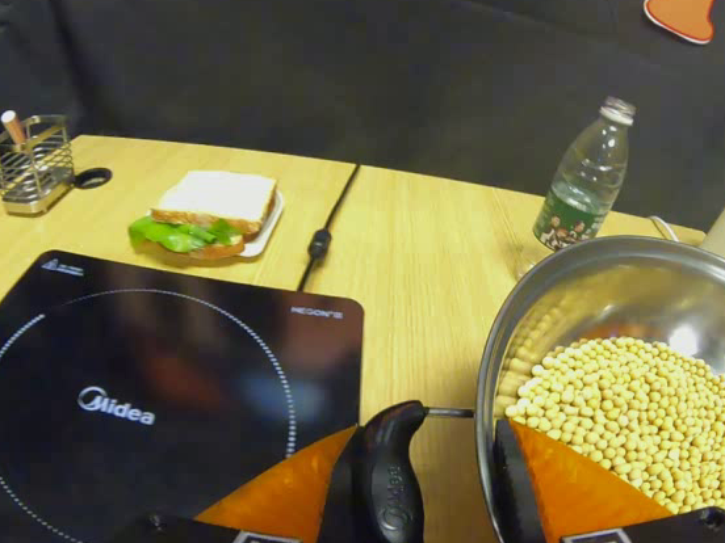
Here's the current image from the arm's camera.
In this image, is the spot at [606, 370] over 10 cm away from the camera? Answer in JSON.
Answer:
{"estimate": true}
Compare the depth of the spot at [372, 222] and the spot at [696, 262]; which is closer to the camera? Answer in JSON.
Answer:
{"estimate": "spot at [696, 262]"}
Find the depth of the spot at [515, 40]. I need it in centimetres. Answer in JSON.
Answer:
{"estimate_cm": 47.7}
